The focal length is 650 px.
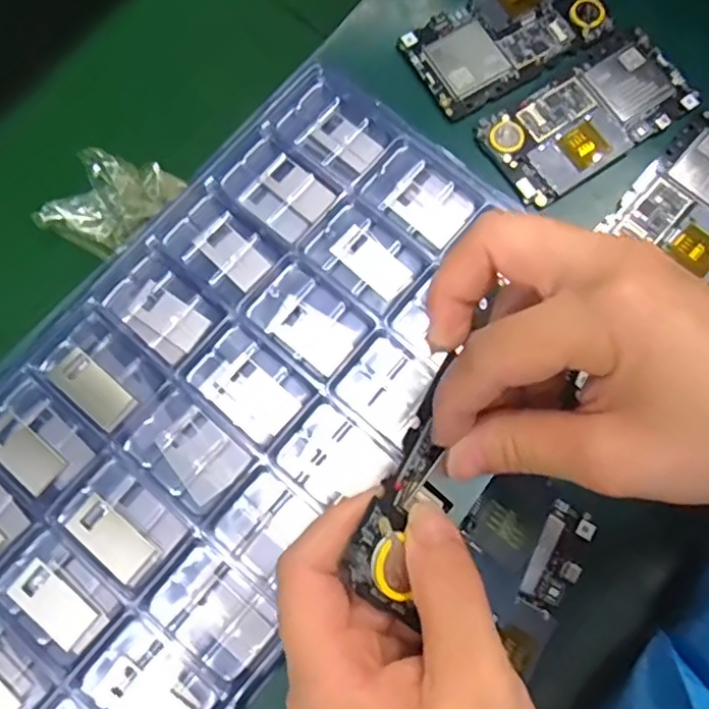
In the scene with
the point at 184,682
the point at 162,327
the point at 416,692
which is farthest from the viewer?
the point at 162,327

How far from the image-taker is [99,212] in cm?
38.7

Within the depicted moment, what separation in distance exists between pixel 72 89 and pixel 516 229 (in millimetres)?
590

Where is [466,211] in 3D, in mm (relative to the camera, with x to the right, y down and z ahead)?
(64, -82, 372)

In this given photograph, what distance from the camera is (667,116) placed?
15.32 inches

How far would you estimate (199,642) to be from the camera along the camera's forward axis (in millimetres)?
325

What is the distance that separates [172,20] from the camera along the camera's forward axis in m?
0.611

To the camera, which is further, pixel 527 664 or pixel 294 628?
pixel 527 664

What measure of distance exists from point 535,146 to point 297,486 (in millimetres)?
241

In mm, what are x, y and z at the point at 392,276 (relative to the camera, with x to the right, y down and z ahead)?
(21, -44, 363)

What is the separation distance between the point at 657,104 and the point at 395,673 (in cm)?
35.7

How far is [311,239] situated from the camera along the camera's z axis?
1.207 ft

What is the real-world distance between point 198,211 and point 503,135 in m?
0.186

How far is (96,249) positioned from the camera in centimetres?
38.5

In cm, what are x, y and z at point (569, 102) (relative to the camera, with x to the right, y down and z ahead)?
(13.1, -15.4, 39.4)

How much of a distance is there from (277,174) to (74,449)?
0.188m

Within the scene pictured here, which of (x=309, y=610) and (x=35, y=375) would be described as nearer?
(x=309, y=610)

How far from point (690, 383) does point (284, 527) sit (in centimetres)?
22.4

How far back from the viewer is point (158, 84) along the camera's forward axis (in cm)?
62.6

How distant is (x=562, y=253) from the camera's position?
189 mm

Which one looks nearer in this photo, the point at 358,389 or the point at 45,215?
the point at 358,389

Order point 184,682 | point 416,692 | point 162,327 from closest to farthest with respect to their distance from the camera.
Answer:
point 416,692 < point 184,682 < point 162,327

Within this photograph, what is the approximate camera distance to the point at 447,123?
39.5 cm
